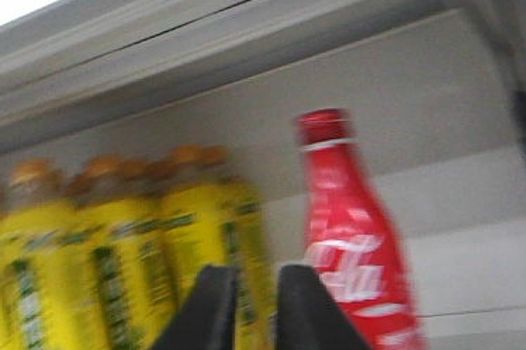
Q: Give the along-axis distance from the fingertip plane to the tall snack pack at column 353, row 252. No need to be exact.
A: roughly 22 cm
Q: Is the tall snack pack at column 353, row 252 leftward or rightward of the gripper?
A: right
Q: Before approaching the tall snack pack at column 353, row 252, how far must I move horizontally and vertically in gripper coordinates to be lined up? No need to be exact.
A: 5 cm to the right, then 11 cm down
